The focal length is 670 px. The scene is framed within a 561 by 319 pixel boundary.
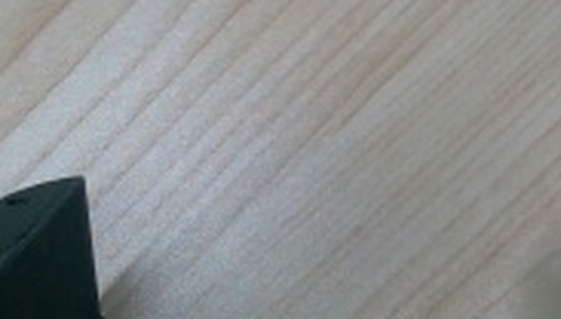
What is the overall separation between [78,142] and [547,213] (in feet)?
0.266

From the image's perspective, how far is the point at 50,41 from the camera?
0.130 meters

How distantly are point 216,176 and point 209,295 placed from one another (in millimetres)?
21

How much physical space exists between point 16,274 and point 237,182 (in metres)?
0.047

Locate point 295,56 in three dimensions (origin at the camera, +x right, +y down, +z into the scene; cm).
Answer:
(0.3, -1.9, 12.7)

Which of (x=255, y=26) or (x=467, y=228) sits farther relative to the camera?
(x=255, y=26)

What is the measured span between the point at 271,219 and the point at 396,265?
22 millimetres

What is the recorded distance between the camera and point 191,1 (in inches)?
5.29

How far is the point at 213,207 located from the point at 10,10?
0.060 metres

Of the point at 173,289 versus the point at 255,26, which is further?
the point at 255,26

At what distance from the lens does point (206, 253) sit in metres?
0.107

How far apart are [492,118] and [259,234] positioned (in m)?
0.047

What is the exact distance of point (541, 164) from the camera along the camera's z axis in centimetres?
11.4

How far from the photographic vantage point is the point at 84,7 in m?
0.134

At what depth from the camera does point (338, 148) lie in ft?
0.382

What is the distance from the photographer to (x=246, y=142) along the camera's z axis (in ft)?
0.385

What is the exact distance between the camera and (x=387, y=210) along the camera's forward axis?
0.361ft

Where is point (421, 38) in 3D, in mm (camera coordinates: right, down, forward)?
(27, -23, 128)

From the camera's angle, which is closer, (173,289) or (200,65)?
(173,289)

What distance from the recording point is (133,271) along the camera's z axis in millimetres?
106

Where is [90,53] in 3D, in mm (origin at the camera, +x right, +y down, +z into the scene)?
(-36, -20, 128)
